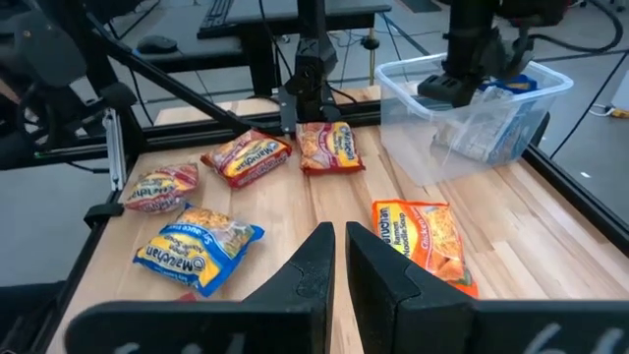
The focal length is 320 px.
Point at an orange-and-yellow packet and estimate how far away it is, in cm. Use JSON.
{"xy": [414, 224], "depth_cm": 42.8}
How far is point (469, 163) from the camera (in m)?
0.539
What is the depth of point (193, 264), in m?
0.398
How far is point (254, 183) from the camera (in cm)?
56.4
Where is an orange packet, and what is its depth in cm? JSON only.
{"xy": [326, 141], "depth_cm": 59.2}
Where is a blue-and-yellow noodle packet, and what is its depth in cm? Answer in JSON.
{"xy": [195, 251], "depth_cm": 40.8}
